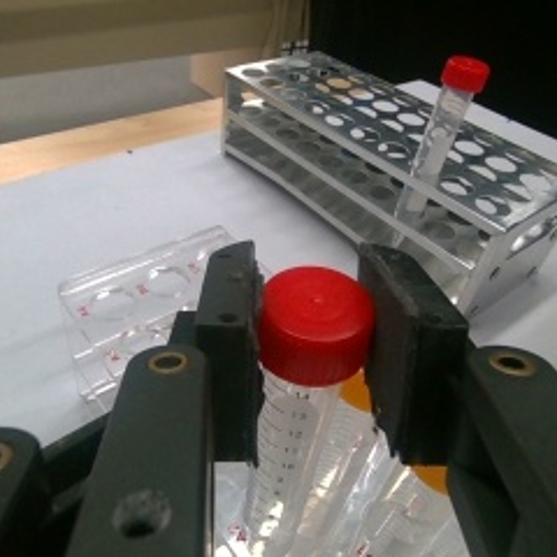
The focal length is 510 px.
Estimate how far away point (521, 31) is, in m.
1.084
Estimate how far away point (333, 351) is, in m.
0.085
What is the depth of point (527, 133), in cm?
52.7
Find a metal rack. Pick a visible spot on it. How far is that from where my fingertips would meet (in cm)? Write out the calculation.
Where the fingertips would meet: at (300, 287), depth ≈ 11.2 cm
Metal rack: at (321, 124), depth ≈ 32.6 cm
Forward = object depth − fingertip depth = 32.6 − 11.2 = 21.4 cm
Right of the fingertips ≈ 3.3 cm
Down from the fingertips ≈ -10.2 cm
Distance = √(forward² + right² + down²) = √(21.4² + 3.3² + (-10.2)²) = 23.9 cm
